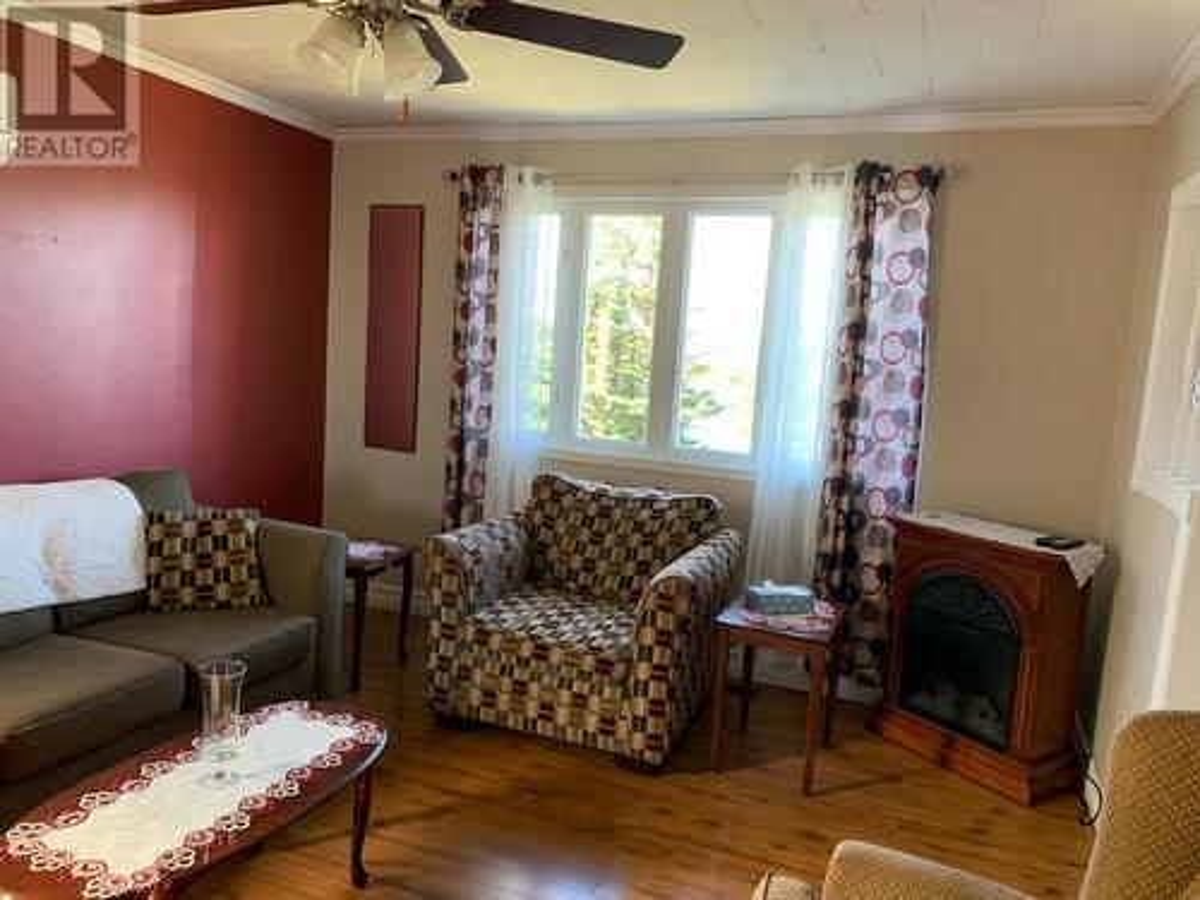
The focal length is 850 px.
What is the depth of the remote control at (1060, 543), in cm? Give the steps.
Opposite edges: (1034, 540), (1085, 543)
Real span across the view ≈ 17.4 cm
Span in the image = √((1085 − 1034)² + (543 − 540)²) = 51 px
Depth = focal length × real span ÷ span in the image = 850 × 17.4 ÷ 51 = 290.0 cm
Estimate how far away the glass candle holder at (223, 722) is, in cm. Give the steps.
Opposite edges: (221, 659), (223, 783)
Real span across the view ≈ 28.6 cm
Span in the image = √((223 − 221)² + (783 − 659)²) = 124 px
Depth = focal length × real span ÷ span in the image = 850 × 28.6 ÷ 124 = 196.0 cm
